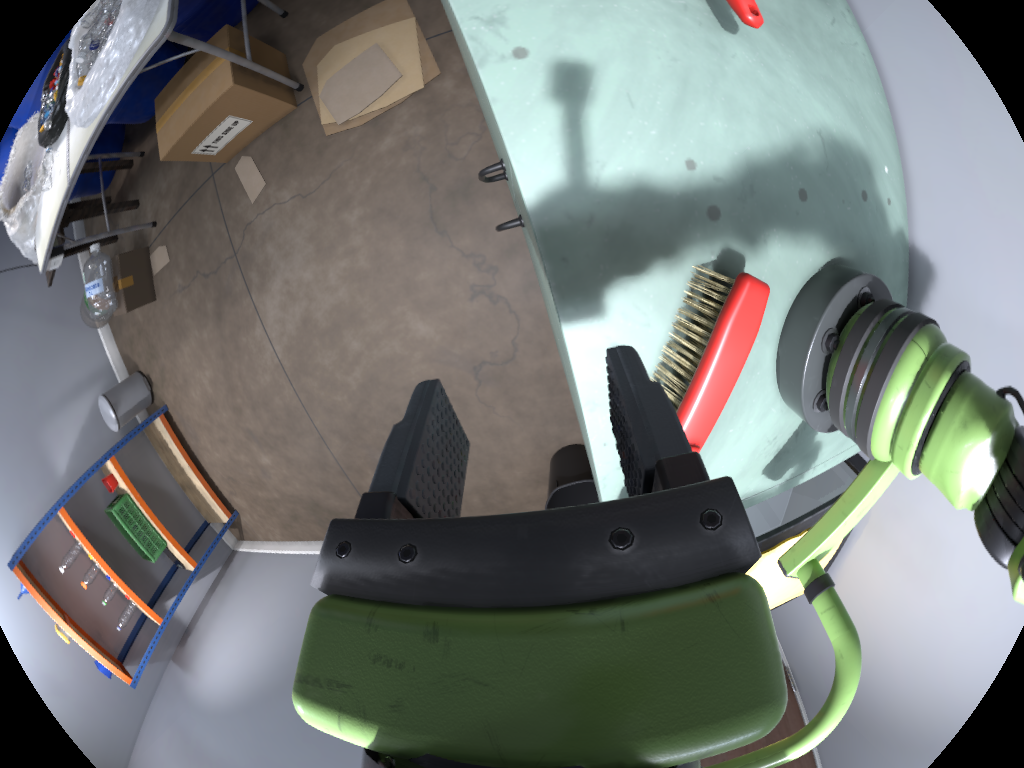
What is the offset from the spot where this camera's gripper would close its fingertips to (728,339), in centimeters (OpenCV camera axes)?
(14.5, -3.8, 7.4)

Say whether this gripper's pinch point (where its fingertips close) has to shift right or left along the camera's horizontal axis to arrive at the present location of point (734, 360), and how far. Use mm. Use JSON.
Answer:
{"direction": "right", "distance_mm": 154}

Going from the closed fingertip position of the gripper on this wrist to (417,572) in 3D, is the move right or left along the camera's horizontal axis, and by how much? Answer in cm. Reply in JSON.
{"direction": "left", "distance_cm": 2.6}

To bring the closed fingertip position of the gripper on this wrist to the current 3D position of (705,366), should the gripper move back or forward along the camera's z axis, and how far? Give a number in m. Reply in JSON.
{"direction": "forward", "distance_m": 0.087}

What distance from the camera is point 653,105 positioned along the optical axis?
18.4cm

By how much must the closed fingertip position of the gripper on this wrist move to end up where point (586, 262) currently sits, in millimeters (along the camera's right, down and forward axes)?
(49, -99, 113)

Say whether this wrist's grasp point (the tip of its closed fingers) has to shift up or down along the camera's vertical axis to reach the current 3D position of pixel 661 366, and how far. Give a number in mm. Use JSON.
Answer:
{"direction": "up", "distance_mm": 22}

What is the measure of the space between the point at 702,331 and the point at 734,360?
3.5 cm

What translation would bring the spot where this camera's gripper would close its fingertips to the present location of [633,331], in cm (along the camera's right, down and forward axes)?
(9.3, -5.0, 13.6)

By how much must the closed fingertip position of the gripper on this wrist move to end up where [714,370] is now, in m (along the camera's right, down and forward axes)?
(0.138, -0.016, 0.084)

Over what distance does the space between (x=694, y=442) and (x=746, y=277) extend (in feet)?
0.43

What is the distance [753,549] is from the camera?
0.149ft

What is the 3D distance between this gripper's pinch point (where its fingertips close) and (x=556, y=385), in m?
1.12

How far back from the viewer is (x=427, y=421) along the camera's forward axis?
108 millimetres

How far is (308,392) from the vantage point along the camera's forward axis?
4.176 feet

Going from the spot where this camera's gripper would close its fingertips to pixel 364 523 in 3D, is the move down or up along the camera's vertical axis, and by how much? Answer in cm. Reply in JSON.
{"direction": "down", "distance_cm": 2.6}

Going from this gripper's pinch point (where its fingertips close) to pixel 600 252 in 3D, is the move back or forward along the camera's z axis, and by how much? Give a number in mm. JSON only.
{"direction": "forward", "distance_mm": 109}

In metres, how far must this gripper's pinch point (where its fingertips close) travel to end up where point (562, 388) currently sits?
1.12

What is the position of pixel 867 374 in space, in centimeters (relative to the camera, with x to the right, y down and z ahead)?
(28.4, -0.8, 16.6)

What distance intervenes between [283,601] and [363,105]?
2.34 m
